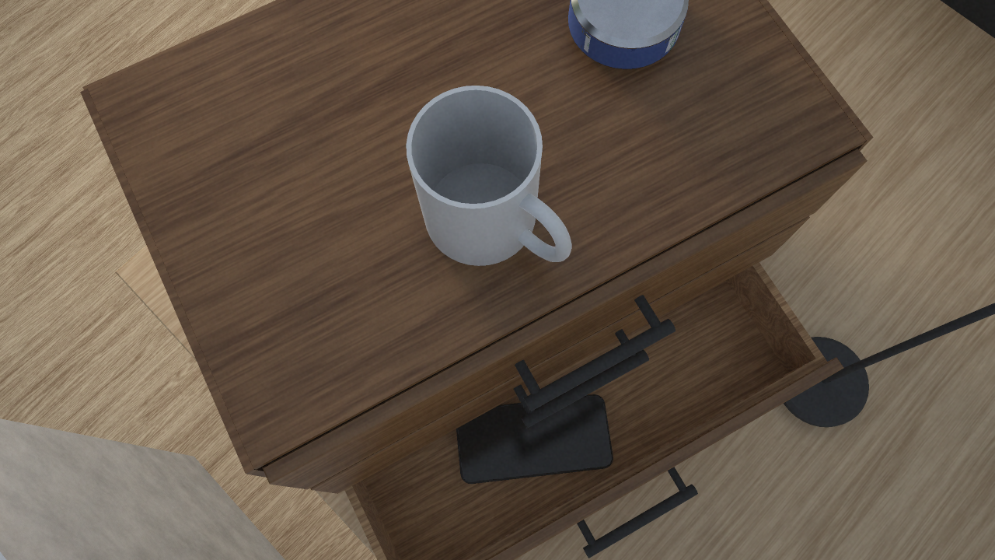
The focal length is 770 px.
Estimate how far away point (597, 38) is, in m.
0.544
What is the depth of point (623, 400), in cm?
82.6
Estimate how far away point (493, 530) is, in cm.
78.8
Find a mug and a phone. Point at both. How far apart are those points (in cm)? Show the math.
Mug: at (479, 167), depth ≈ 54.5 cm
Phone: at (536, 446), depth ≈ 80.4 cm
Difference in the image plane ≈ 26.1 cm
Depth difference = 80.4 - 54.5 = 25.9 cm
Total distance = √(difference in the image plane² + depth difference²) = √(26.1² + 25.9²) = 36.8 cm
